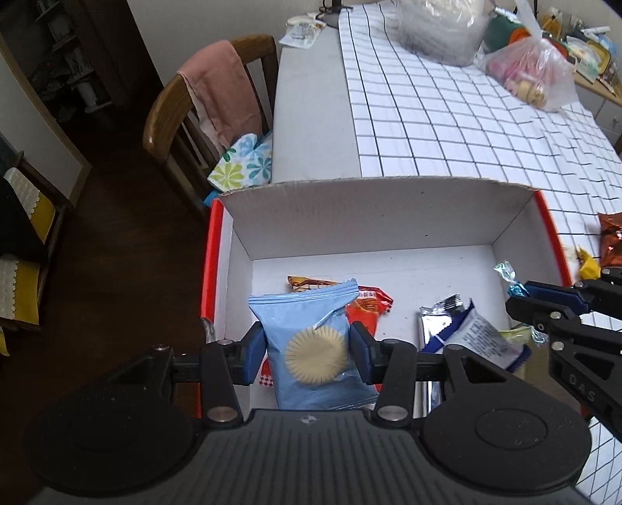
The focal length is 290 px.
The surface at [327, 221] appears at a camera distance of 9.8 inches.
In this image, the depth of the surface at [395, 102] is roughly 16.0 inches.
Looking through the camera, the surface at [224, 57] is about 19.8 inches away.
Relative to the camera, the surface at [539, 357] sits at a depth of 7.3 inches.
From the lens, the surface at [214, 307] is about 7.1 inches away.
